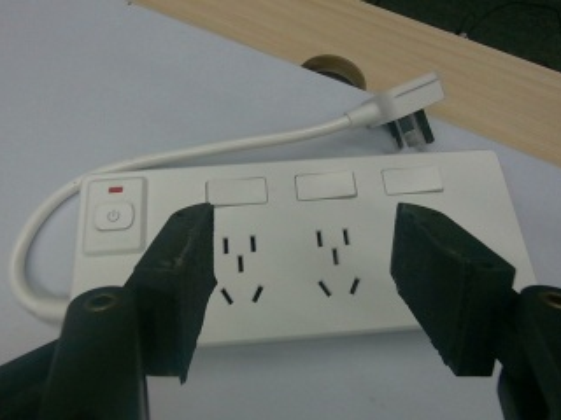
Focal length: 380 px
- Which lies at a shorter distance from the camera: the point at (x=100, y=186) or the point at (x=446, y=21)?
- The point at (x=100, y=186).
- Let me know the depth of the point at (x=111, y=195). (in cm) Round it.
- Approx. 18 centimetres.
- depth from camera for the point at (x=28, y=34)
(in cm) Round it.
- Approx. 25 centimetres.
